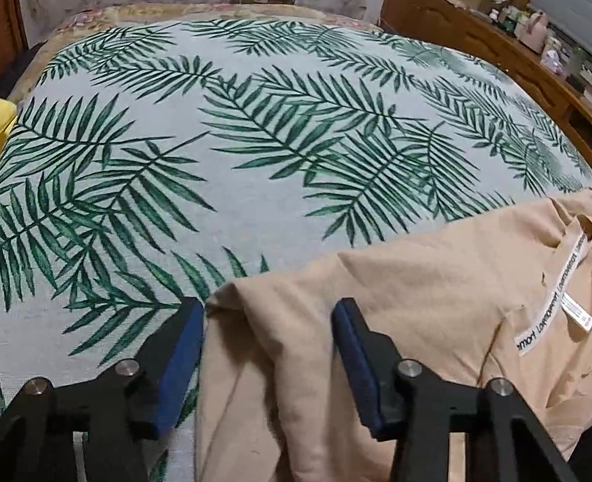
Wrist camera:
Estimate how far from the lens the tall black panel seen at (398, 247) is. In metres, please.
not found
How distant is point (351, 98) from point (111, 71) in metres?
around 0.201m
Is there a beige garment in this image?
yes
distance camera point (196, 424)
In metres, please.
around 0.099m
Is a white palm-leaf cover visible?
yes
